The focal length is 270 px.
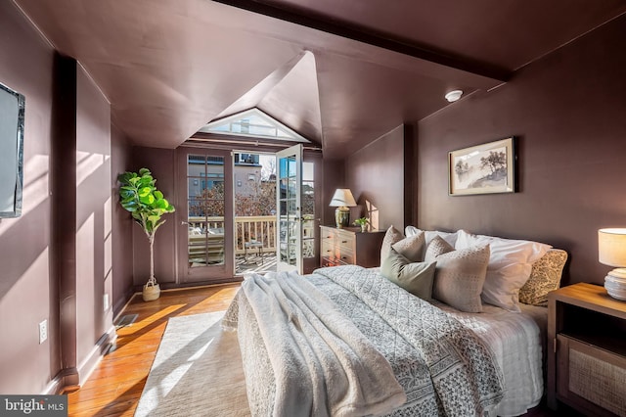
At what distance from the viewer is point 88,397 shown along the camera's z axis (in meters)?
1.81

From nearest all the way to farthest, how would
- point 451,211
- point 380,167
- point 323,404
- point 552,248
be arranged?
point 323,404 → point 552,248 → point 451,211 → point 380,167

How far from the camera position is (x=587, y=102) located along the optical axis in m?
1.83

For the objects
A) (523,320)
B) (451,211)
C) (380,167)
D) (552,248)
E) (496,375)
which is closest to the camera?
(496,375)

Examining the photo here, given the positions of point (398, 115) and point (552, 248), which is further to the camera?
point (398, 115)

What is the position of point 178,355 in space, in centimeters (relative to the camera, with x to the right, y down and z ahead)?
(-113, 123, 226)

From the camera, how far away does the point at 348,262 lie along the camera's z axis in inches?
141

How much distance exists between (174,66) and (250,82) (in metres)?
0.61

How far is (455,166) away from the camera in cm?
277

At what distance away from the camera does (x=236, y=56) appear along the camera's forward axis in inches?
80.7

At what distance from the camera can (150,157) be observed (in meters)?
3.93

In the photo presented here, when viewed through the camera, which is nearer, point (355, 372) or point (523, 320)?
point (355, 372)

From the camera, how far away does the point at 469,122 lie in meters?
2.65

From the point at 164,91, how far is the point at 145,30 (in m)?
0.80

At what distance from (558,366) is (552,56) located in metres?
2.12

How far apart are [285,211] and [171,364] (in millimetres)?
2717

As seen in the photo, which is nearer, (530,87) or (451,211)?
(530,87)

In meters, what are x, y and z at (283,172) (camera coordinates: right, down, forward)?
(-0.49, -0.59, 4.43)

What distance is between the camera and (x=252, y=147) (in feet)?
14.4

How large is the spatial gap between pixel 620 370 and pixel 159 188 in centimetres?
476

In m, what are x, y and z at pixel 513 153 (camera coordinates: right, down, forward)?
(1.65, -0.46, 2.22)

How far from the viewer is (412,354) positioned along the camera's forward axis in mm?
1246

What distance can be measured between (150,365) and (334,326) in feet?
5.60
